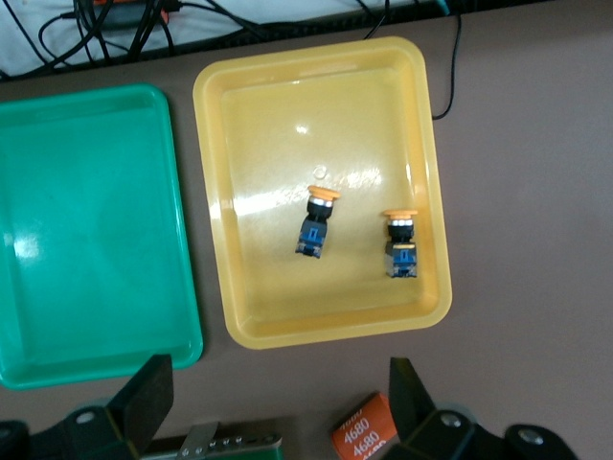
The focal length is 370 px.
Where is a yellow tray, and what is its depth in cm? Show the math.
Position in the image: (335, 117)
Endpoints: (305, 49), (342, 337)
Span in pixels = sqrt((342 - 305)^2 + (337 - 49)^2) = 290 px
Real span: about 33.1 cm
Depth = focal length * real span / span in pixels = 370 * 33.1 / 290 = 42.2 cm
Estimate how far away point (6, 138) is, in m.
0.45
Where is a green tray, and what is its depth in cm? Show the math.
Position in the image: (97, 283)
Endpoints: (65, 95), (103, 377)
Span in pixels = sqrt((103 - 65)^2 + (377 - 95)^2) = 285 px
Real span: about 33.2 cm
Depth = focal length * real span / span in pixels = 370 * 33.2 / 285 = 43.1 cm
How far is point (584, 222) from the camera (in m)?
0.45
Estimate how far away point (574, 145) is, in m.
0.45
